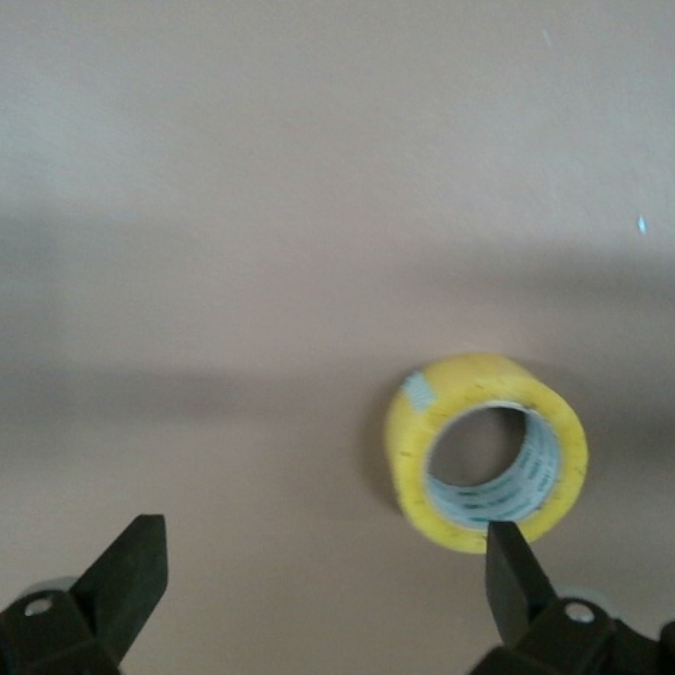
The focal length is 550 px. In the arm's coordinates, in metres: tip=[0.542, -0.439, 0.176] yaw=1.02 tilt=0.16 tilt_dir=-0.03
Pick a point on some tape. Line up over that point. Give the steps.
Tape: at (536, 491)
Where the gripper would land: (322, 383)
Error right in the picture ≈ 0.124 m
Error up in the picture ≈ -0.063 m
Picture right, in the arm's axes = (cos(yaw), sin(yaw)) = (cos(1.02), sin(1.02)) = (0.523, 0.852)
Picture up, in the arm's axes = (-sin(yaw), cos(yaw)) = (-0.852, 0.523)
Move = error right * picture right + error up * picture up = 0.124 * (0.523, 0.852) + (-0.063) * (-0.852, 0.523) = (0.119, 0.073) m
Goal = tip + move = (0.542, -0.439) + (0.119, 0.073) = (0.661, -0.366) m
Length of the move = sqrt(0.119^2 + 0.073^2) = 0.140 m
Lined up already (within 0.02 m)? 0.140 >= 0.02, so no
